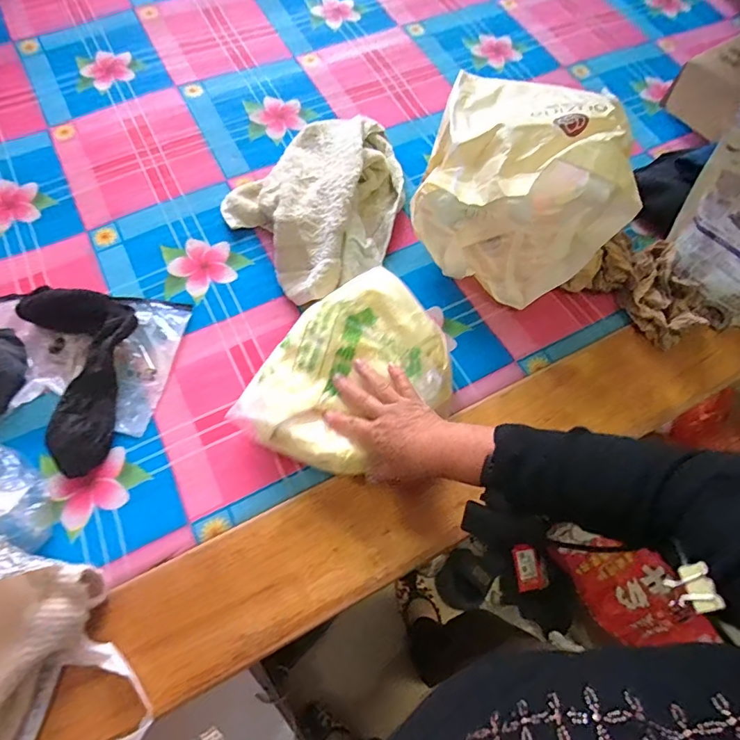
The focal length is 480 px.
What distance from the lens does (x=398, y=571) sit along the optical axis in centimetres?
53.4

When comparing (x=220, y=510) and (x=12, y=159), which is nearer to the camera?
(x=220, y=510)

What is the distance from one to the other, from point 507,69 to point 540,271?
1.660 ft

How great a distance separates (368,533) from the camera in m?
0.546

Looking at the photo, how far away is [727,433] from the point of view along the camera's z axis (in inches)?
50.52

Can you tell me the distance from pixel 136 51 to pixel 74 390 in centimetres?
70.0

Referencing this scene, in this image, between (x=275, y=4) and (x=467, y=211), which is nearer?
(x=467, y=211)

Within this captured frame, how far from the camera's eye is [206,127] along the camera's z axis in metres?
0.826

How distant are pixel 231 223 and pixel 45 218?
0.294 meters

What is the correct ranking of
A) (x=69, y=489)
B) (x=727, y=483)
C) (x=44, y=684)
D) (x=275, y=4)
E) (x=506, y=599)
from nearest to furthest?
(x=727, y=483), (x=44, y=684), (x=69, y=489), (x=275, y=4), (x=506, y=599)

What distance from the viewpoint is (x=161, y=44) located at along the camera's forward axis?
90.4 centimetres

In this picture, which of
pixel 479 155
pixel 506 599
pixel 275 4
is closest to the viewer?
pixel 479 155

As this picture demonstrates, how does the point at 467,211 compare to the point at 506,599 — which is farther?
the point at 506,599

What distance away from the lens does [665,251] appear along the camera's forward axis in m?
0.691

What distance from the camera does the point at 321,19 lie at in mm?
969

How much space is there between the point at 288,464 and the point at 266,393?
0.304 feet

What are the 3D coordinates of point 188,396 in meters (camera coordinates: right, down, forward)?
(-0.235, 0.034, 0.622)

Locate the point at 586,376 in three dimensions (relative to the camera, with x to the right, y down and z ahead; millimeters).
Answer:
(294, 9, 652)

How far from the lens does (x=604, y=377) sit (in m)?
0.650

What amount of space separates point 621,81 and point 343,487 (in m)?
0.957

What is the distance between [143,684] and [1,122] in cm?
90.0

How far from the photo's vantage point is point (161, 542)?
0.541 metres

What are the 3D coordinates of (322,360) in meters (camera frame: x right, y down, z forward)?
(-0.056, -0.011, 0.564)
